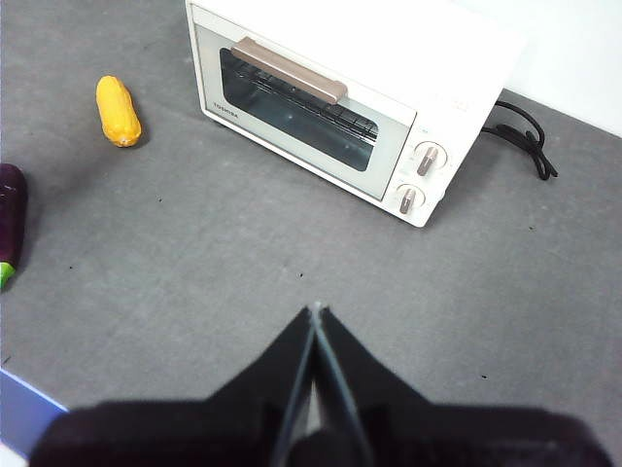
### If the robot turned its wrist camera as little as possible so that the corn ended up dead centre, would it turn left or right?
left

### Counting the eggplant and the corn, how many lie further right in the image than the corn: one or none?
none

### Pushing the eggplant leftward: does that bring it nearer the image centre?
no

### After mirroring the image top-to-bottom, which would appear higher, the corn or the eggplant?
the eggplant

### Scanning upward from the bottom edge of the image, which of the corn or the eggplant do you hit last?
the corn

